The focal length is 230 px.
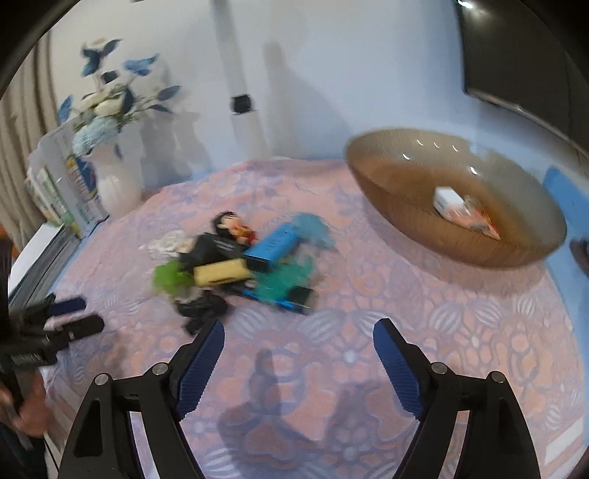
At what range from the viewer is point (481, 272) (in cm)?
16.0

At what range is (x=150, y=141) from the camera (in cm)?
41.5

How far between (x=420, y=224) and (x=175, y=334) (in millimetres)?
211

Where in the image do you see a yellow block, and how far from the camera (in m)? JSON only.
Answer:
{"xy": [220, 274], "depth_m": 0.178}

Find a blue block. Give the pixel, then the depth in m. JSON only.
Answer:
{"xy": [274, 247], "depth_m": 0.192}

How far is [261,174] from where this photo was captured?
0.325m

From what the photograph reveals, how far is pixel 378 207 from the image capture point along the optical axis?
0.178 m

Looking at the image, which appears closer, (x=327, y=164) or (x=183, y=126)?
(x=327, y=164)

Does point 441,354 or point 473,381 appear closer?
point 473,381

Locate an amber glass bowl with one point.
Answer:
[490,258]

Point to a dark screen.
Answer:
(522, 55)

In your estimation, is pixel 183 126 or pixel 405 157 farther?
pixel 183 126

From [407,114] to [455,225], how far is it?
0.345 meters

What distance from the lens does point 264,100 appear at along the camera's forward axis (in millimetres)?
346

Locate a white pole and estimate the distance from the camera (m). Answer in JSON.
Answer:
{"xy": [239, 91], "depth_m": 0.277}

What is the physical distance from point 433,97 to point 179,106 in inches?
20.01

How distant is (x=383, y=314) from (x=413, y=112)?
0.384m

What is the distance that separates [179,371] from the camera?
6.5cm

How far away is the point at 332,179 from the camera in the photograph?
1.008 feet

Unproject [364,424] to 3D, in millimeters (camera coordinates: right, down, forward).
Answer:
(41, 99, 107)

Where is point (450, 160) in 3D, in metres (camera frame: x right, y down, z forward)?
(0.226, -0.147, 0.256)

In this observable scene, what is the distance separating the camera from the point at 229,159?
44.7cm

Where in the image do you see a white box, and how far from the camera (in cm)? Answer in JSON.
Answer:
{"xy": [447, 199], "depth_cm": 20.9}
